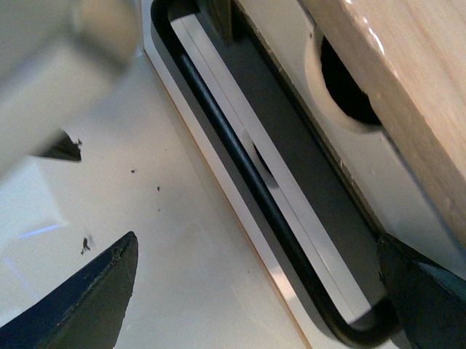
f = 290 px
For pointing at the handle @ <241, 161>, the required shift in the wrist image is up.
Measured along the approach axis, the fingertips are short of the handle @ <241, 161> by 0.022 m.
